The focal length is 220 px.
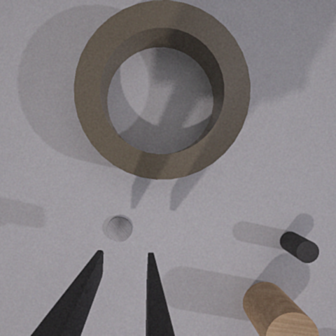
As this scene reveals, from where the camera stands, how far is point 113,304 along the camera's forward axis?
0.534ft

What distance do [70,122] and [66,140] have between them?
0.01 metres

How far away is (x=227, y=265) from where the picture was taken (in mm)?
169

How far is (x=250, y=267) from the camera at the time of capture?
170 mm

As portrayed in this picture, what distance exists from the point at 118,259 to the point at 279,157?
140mm

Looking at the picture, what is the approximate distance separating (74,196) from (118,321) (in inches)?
3.93

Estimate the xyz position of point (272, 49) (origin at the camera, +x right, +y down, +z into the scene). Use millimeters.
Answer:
(74, -84, 163)

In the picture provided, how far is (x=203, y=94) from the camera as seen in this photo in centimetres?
16.0

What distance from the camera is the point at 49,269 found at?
0.515 feet

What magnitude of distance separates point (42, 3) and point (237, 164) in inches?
7.05

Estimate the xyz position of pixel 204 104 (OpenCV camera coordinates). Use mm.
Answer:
(26, -46, 161)

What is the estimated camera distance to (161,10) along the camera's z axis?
5.18 inches

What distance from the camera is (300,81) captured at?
16.6 centimetres

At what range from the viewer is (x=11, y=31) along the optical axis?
14.6 cm

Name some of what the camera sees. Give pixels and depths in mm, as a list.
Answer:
- cylinder (276,312): 142 mm
- cap (299,247): 152 mm
- coin (119,229): 158 mm
